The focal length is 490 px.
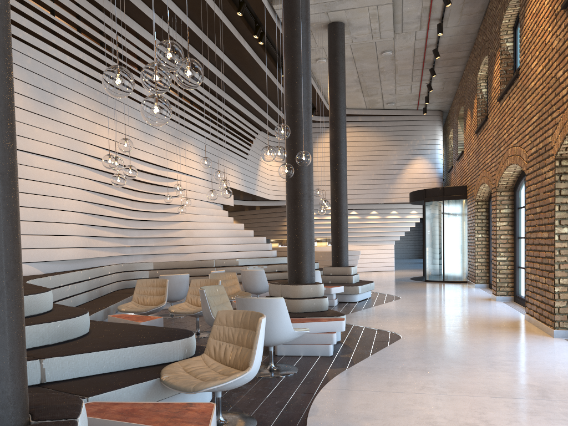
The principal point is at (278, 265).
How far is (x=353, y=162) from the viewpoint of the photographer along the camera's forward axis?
18.6 metres

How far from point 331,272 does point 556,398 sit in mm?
7053

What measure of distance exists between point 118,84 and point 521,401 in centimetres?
356

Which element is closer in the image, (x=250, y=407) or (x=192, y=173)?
(x=250, y=407)

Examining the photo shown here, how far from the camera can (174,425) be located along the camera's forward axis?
2.42 m

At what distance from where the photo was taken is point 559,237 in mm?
6034

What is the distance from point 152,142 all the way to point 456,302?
22.2 ft

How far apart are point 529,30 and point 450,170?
11.5 metres

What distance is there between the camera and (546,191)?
641cm

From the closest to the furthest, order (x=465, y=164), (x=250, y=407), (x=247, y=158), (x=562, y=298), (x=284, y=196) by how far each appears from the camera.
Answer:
(x=250, y=407) → (x=562, y=298) → (x=465, y=164) → (x=247, y=158) → (x=284, y=196)

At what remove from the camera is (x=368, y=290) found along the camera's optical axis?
1048cm

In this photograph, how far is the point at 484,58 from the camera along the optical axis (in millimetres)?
10909

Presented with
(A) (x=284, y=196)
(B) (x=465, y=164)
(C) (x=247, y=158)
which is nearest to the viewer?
(B) (x=465, y=164)

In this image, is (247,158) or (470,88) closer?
(470,88)

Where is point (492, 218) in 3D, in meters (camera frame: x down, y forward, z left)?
(-0.99, 10.15, -4.45)

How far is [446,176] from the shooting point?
20.1 metres

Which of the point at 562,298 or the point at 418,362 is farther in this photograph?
the point at 562,298

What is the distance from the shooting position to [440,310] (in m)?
8.69

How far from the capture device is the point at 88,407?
8.95 ft

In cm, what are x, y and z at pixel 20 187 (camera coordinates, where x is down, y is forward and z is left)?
(-100, 624, 329)

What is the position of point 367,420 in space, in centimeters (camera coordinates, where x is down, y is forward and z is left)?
(108, 342, -62)

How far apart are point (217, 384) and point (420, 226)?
3348cm

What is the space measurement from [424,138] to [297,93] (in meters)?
13.4
